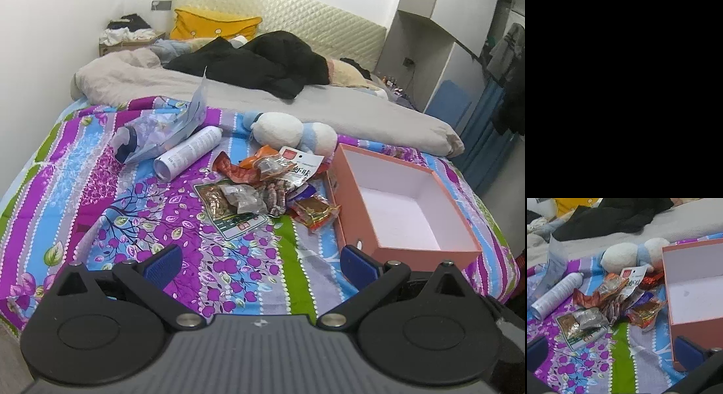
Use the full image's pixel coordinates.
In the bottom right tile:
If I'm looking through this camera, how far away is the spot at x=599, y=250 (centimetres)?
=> 81.2 centimeters
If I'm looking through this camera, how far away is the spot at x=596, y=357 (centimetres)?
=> 42.6 centimeters
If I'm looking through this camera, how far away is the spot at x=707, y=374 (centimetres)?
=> 7.1 centimeters
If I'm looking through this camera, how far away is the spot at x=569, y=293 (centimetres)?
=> 66.7 centimeters
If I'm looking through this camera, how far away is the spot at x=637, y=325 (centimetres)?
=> 48.0 centimeters
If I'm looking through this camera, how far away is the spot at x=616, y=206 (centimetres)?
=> 102.2 centimeters
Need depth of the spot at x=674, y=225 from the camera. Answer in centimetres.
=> 83.9 centimeters
